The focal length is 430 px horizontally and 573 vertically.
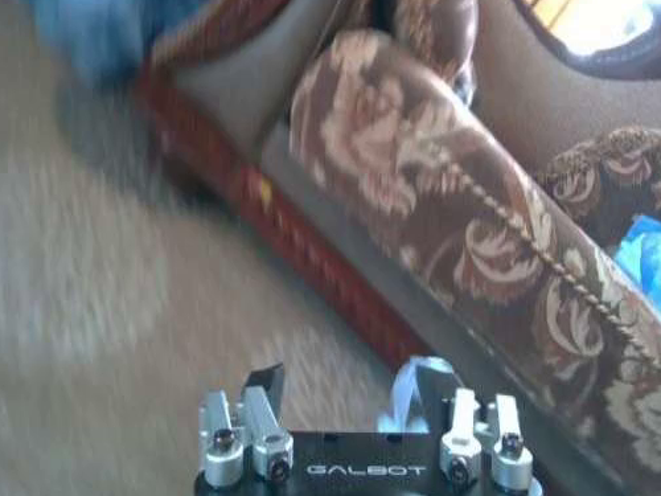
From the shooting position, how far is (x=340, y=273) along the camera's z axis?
86.5 cm

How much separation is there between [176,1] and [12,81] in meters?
0.41

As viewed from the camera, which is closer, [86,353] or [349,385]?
[86,353]

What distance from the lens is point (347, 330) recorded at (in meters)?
1.03

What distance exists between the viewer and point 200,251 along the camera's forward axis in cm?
86.5

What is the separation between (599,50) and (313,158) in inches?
49.80

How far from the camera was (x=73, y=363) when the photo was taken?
0.58 metres

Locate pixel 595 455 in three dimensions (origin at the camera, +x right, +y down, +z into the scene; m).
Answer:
(0.476, 0.279, 0.767)

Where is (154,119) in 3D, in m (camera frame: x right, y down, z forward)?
(-0.347, -0.190, 0.843)

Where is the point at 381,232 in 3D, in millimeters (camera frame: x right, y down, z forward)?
(89, -21, 746)

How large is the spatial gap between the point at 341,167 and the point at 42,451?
0.51m

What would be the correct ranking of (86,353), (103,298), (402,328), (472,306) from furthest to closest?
(402,328) → (472,306) → (103,298) → (86,353)

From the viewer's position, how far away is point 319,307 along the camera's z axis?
3.305 feet

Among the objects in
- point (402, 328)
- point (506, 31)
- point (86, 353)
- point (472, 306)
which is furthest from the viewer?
point (506, 31)

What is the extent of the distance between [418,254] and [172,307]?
429mm

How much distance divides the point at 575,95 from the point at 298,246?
112.5 cm

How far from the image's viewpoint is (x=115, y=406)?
58.6cm

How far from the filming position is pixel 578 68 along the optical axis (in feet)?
4.83

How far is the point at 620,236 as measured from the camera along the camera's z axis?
1191 millimetres

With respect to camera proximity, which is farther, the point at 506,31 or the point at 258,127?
the point at 506,31

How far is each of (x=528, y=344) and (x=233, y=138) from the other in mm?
613

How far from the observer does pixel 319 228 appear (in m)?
0.86

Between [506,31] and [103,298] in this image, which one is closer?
[103,298]
